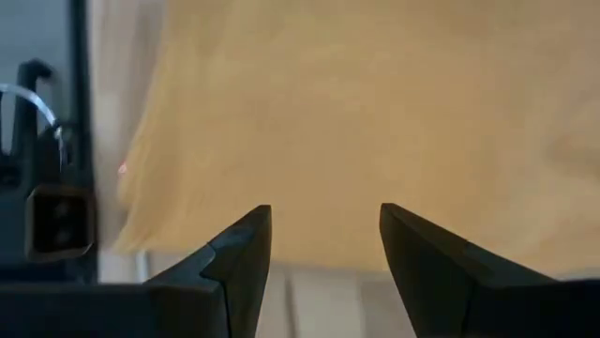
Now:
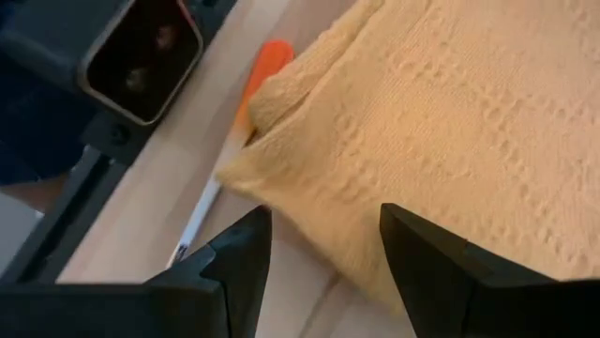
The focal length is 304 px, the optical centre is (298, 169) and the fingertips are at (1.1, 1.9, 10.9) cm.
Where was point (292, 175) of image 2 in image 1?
[156, 227]
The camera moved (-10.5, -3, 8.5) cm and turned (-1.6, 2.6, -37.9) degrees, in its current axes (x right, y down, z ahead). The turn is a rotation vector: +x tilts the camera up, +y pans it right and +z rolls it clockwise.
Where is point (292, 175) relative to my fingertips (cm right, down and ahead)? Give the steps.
In image 1: (156, 227)
Lens distortion: small
Without the rotation = (156, 227) rotated by (1.6, -2.6, 37.9) degrees = (137, 114)
Disparity in x = 137 - 292 = -155 px
Pixels from centre = 137 - 298 = -161 px
Depth = (focal length · move right - pixels from centre · move ahead) / disparity = (304 · (-10.5) - (-161) · 8.5) / (-155) = (-3192 - (-1368.5)) / (-155) = -1823.5 / (-155) = 11.8 cm
Right of the camera = (x - centre x) · depth / focal length = (292 - 298) · 11.8 / 304 = -0.2 cm
Down from the camera = (y - centre y) · depth / focal length = (175 - 169) · 11.8 / 304 = 0.2 cm
Offset = (right, down, depth) - fingertips = (-0.2, 0.2, 11.8) - (1.1, 1.9, 10.9) = (-1.3, -1.7, 0.9) cm
Between the fingers? maybe
